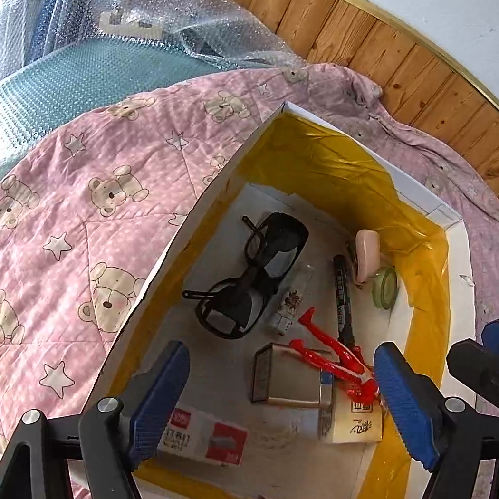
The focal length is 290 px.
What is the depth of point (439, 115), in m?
0.492
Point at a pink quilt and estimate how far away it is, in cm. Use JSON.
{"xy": [44, 240], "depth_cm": 21.2}
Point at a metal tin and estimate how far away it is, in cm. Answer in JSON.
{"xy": [288, 380], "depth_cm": 19.8}
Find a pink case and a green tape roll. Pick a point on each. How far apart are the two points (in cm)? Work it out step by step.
Pink case: at (365, 249), depth ≈ 30.9 cm
Green tape roll: at (385, 288), depth ≈ 30.5 cm
Offset across the image ≈ 4.7 cm
Depth offset = 30.9 - 30.5 = 0.4 cm
Straight-line distance = sqrt(offset across the image^2 + depth offset^2) = sqrt(4.7^2 + 0.4^2) = 4.7 cm
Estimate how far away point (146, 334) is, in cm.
17.3
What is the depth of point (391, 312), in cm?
32.6
